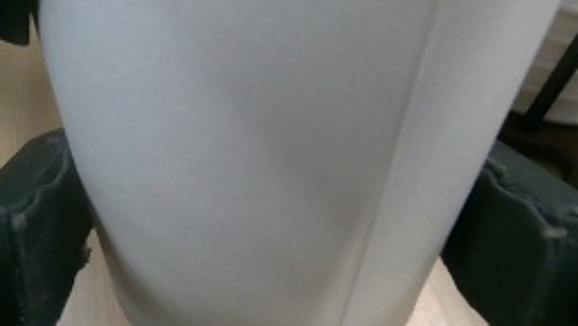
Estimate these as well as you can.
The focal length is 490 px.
Input: Let me know the depth of the spot at pixel (437, 223).
1. 73 millimeters
2. 42 millimeters
Output: 1
Input: Tell me the distance between the spot at pixel (19, 250) and the spot at pixel (437, 223).
1. 58 millimeters
2. 35 millimeters
3. 96 millimeters
Output: 1
Input: What depth does the camera see the spot at pixel (414, 252) at?
1. 74 millimeters
2. 233 millimeters
3. 159 millimeters
4. 109 millimeters
Output: 1
Input: Given 30 millimeters, is the spot at pixel (19, 250) nearer the camera than that?
1. Yes
2. No
Output: 2
Input: Is it more than 40 millimeters from the camera to the spot at pixel (16, 196)?
1. Yes
2. No
Output: 1
Input: the depth at the spot at pixel (421, 255)?
1. 124 millimeters
2. 76 millimeters
3. 201 millimeters
4. 47 millimeters
Output: 2
Input: Let me know the depth of the spot at pixel (313, 288).
1. 696 millimeters
2. 152 millimeters
3. 71 millimeters
4. 326 millimeters
Output: 3
